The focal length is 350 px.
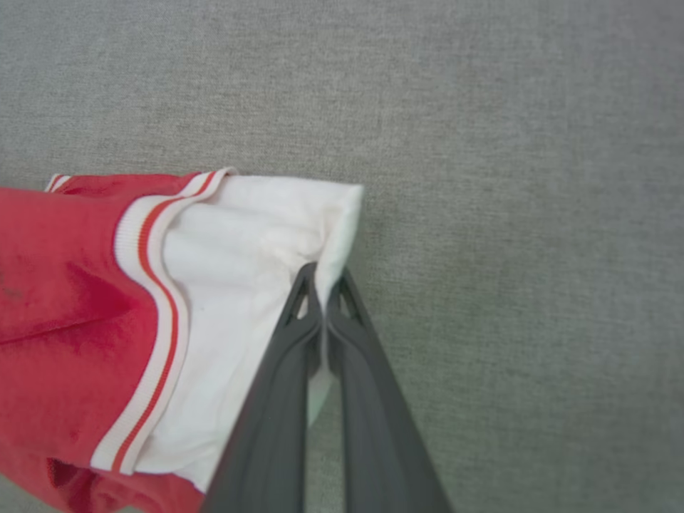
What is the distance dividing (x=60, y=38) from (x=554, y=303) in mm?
287

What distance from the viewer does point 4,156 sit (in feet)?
0.569

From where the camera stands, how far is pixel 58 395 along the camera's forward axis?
0.133 m

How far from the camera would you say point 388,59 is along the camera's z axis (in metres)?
0.155

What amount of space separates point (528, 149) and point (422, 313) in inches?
3.10

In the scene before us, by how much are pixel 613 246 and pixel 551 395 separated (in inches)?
2.42

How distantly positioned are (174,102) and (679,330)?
9.19 inches

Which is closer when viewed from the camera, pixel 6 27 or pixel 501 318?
pixel 501 318

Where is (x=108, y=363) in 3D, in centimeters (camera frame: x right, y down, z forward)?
(-9.7, 4.4, 13.6)

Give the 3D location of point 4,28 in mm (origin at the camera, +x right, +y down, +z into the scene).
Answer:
(-212, -144, 192)

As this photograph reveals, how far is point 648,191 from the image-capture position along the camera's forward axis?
138 mm

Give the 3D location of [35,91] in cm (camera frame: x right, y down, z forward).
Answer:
(-17.2, -9.3, 17.7)

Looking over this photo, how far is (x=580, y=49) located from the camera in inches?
5.85

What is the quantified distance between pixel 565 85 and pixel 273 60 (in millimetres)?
128

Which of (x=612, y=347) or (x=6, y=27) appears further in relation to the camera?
(x=6, y=27)

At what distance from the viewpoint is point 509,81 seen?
0.488ft

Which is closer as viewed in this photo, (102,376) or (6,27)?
(102,376)

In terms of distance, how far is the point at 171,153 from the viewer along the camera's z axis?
16.0 cm

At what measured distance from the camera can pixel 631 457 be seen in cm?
12.9

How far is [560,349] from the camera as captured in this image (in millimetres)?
134
